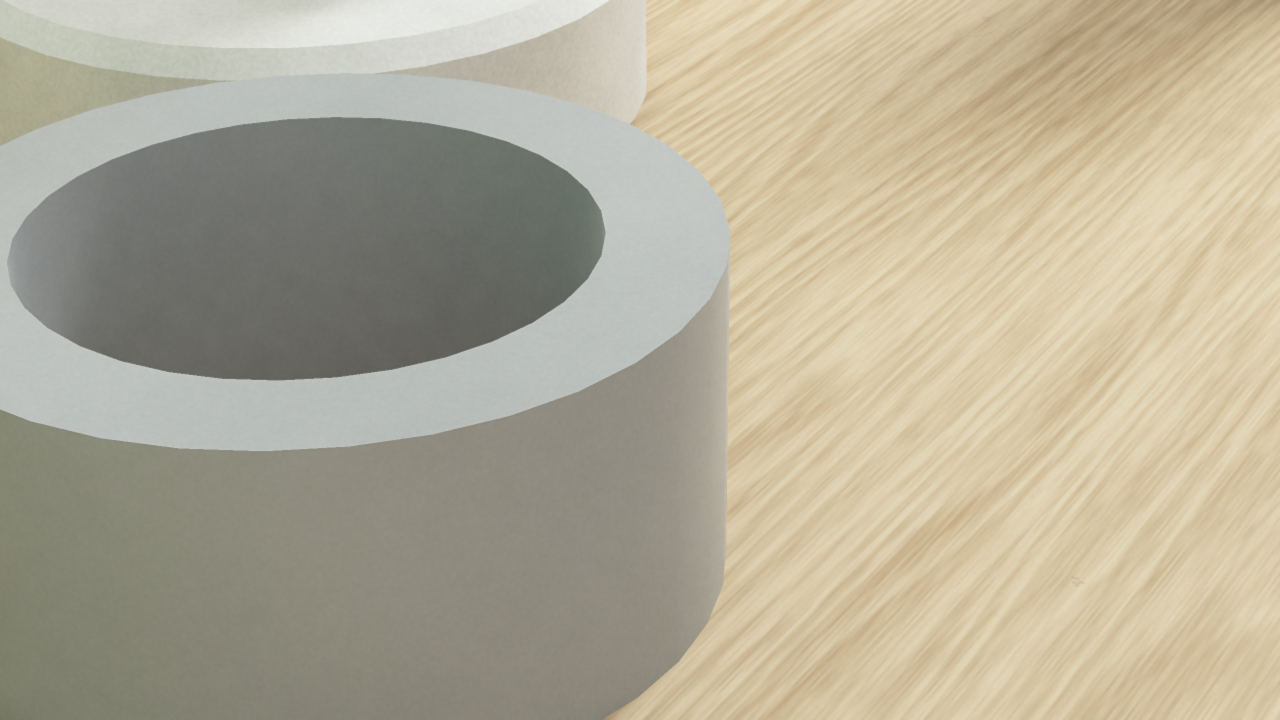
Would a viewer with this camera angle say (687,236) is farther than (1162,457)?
No

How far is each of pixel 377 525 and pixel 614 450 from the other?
0.03 metres

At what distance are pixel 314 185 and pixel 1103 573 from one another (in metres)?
0.12

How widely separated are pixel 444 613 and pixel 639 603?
0.098ft

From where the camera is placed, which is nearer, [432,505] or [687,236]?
[432,505]

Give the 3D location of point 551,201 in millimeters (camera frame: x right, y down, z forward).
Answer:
(-12, -22, 365)

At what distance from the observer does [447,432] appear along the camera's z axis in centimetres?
29.9

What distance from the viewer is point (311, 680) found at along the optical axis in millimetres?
310

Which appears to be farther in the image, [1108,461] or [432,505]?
[1108,461]

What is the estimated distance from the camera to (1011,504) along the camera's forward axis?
375 millimetres

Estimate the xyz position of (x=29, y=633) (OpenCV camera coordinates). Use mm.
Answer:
(-73, 33, 318)

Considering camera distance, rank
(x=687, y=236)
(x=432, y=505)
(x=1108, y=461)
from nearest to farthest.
(x=432, y=505), (x=687, y=236), (x=1108, y=461)

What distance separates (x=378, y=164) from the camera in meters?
0.38

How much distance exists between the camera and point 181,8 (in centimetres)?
44.8

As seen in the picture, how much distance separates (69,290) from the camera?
0.36 m

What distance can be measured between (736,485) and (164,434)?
10.6 cm

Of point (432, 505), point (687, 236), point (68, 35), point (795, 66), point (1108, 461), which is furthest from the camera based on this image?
point (795, 66)

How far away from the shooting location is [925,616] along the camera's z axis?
35.1cm

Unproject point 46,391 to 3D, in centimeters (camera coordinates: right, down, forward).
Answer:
(-6.8, 0.4, 30.7)

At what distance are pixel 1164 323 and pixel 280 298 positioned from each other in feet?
0.46

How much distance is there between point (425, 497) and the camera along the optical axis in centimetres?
30.2

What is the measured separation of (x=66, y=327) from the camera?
363 mm

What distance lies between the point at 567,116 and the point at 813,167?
108mm
